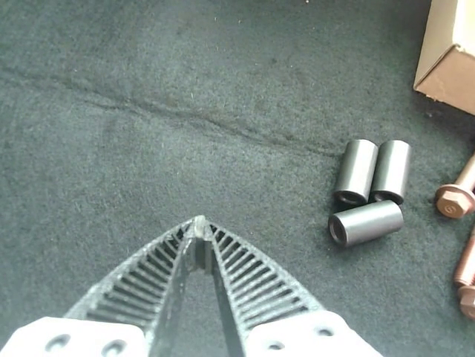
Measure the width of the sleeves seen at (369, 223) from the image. 0.018 m
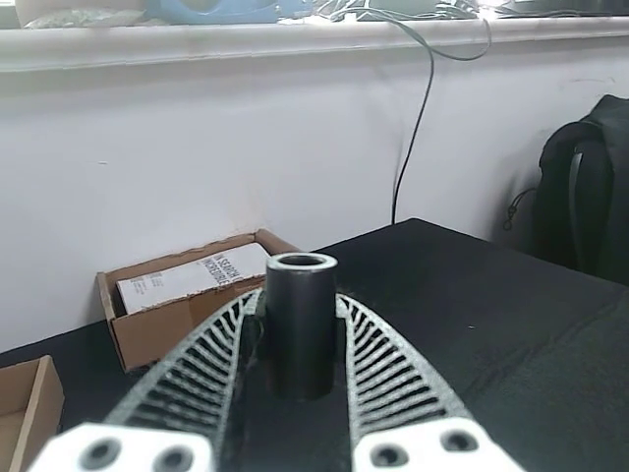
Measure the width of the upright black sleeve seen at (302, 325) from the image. 0.020 m
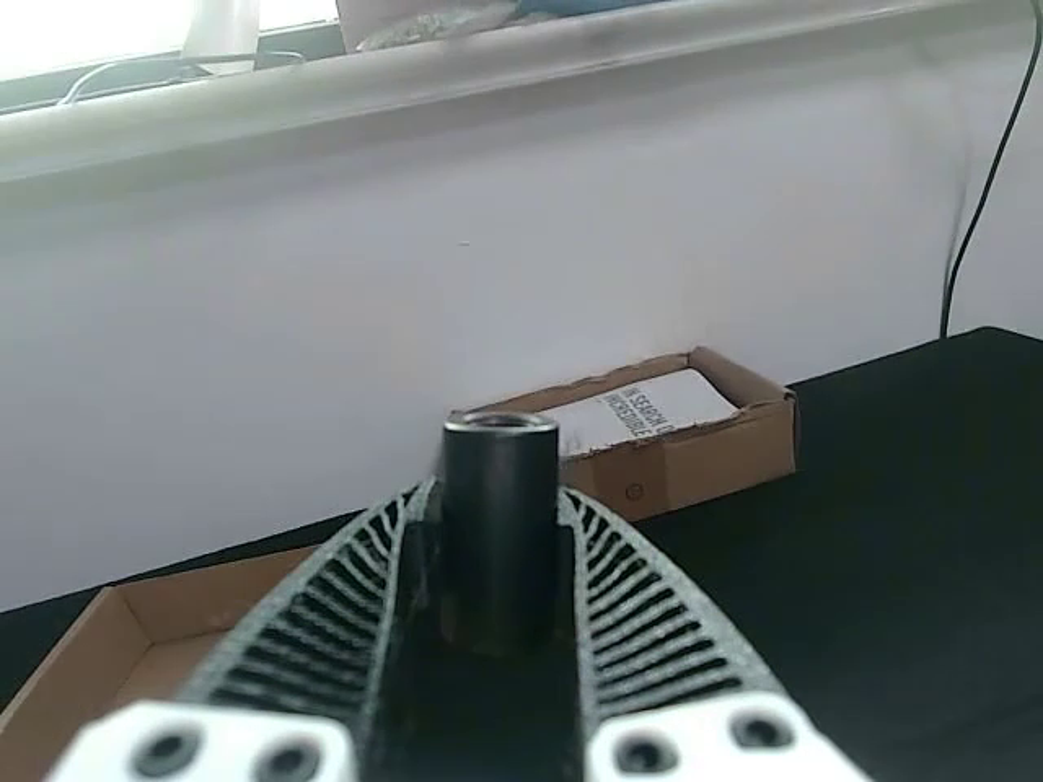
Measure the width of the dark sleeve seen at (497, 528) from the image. 0.020 m
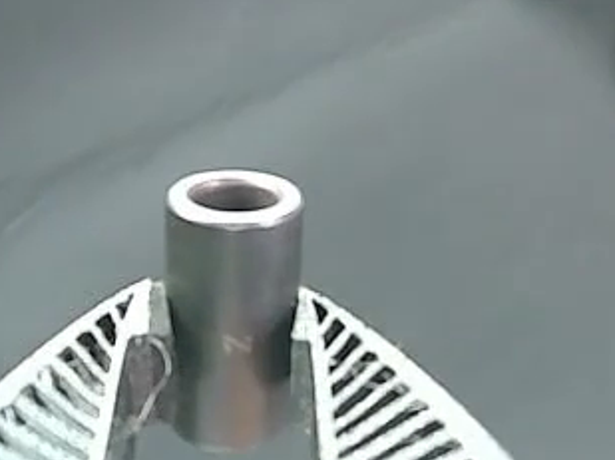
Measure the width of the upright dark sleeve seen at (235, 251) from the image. 0.018 m
